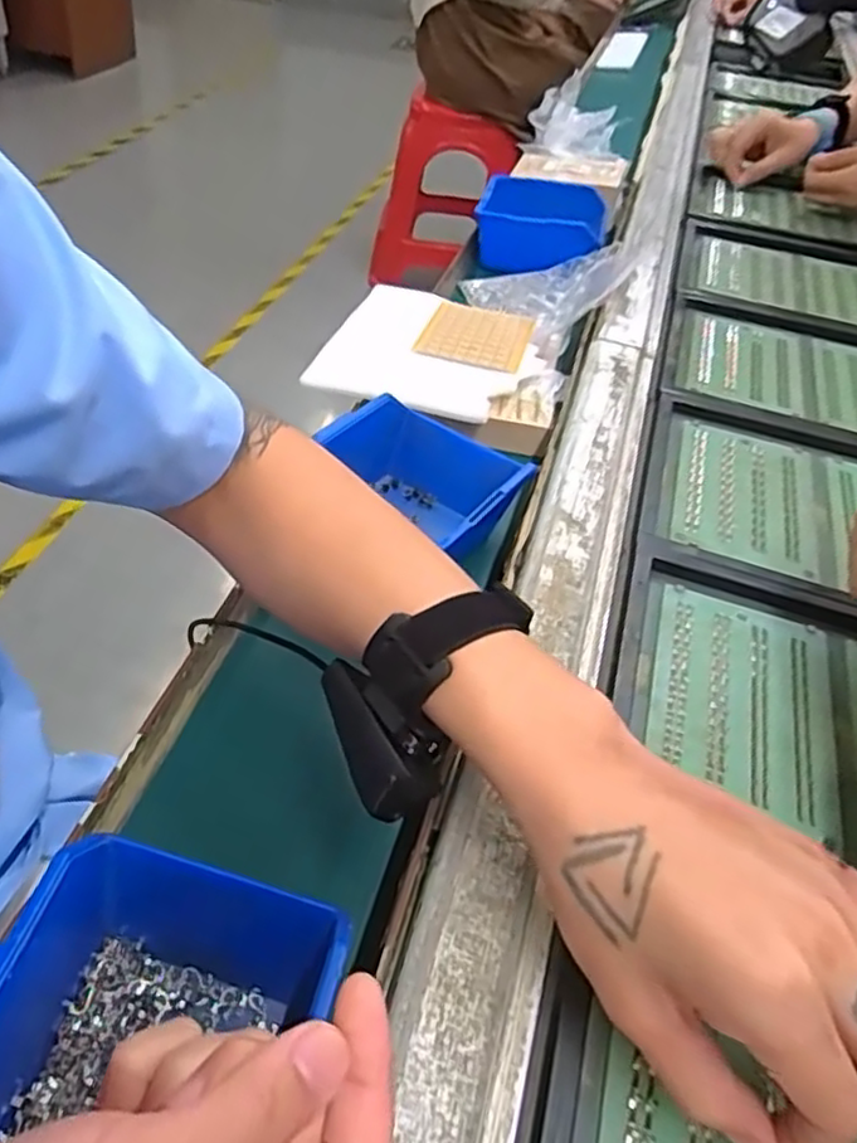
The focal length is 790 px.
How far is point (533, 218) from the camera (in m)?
0.83
